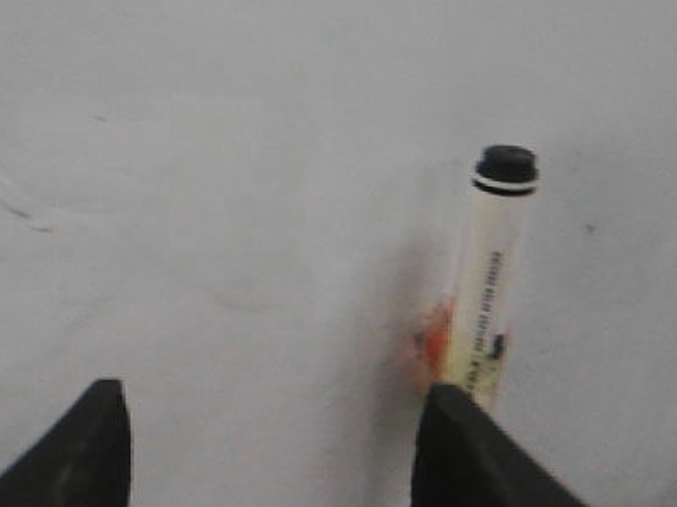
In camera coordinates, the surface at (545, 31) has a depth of 8in.
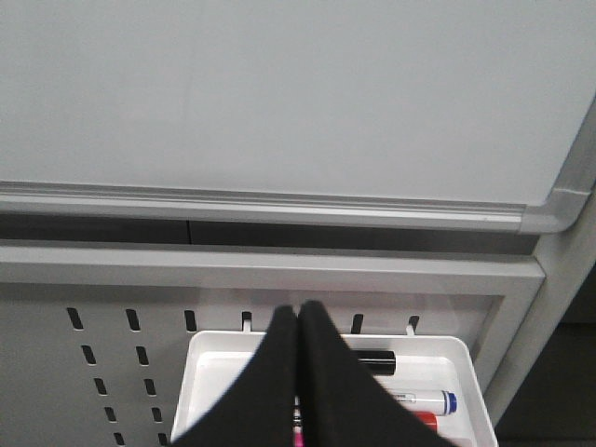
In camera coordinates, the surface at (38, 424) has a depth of 16in.
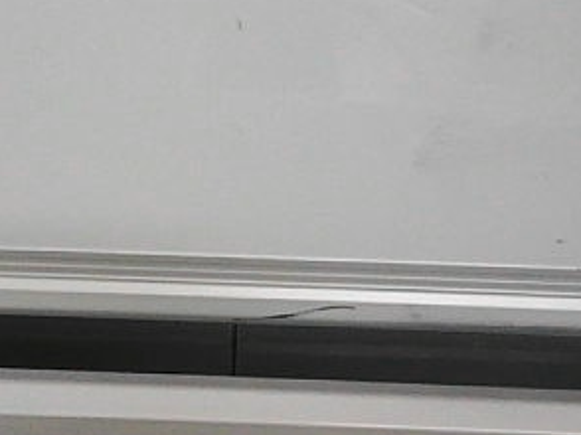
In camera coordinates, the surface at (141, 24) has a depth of 9in.
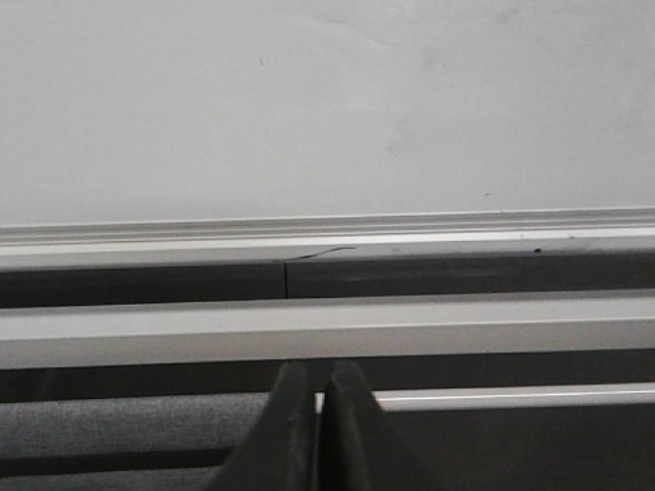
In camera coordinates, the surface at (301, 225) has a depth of 10in.
